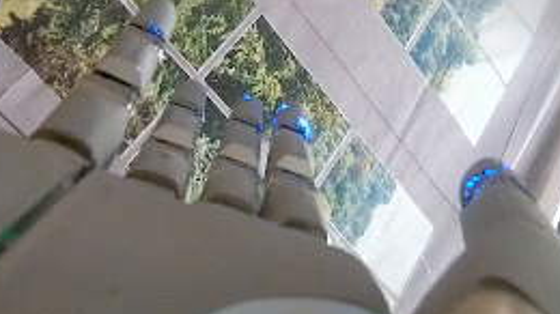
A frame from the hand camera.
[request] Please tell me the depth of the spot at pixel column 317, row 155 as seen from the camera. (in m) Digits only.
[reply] 0.630
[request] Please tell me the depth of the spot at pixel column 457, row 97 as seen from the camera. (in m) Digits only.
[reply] 0.775
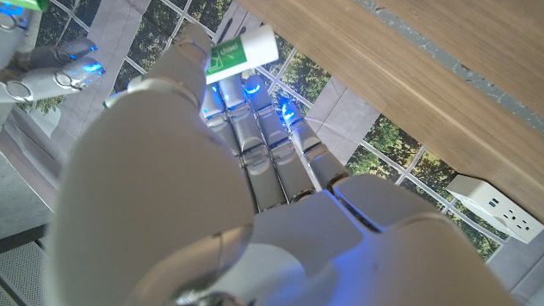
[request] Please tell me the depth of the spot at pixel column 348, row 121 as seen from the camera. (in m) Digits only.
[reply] 0.503
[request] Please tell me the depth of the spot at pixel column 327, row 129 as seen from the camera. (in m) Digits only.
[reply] 0.510
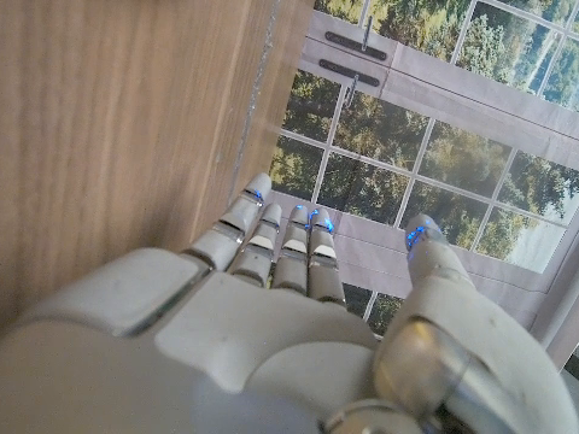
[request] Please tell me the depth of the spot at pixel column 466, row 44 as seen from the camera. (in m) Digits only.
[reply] 0.505
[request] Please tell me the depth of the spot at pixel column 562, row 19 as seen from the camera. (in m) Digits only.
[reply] 0.471
